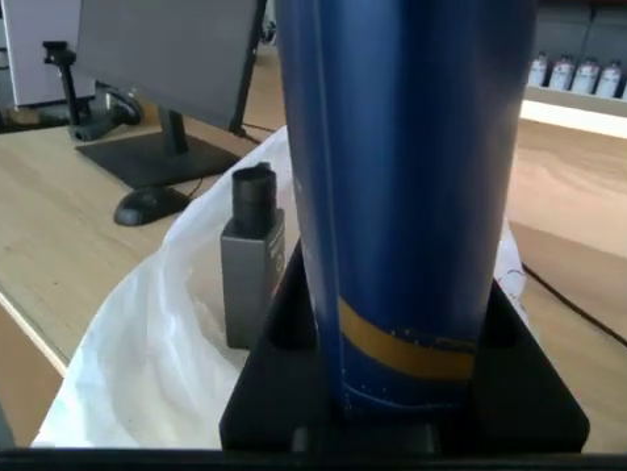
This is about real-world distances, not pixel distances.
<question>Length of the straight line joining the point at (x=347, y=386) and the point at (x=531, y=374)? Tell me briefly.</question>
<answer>About 1.3 inches.</answer>
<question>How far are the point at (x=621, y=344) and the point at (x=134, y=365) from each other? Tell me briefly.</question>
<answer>Somewhere around 15.2 inches.</answer>
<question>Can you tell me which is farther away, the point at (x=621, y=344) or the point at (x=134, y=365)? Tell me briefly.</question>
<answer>The farther one is the point at (x=621, y=344).</answer>
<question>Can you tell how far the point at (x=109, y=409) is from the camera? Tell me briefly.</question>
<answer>Somewhere near 7.5 inches.</answer>
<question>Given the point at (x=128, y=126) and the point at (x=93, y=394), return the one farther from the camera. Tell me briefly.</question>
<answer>The point at (x=128, y=126) is further away.</answer>
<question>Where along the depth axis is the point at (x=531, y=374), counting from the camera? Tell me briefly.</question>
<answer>Looks like 2.8 inches.</answer>
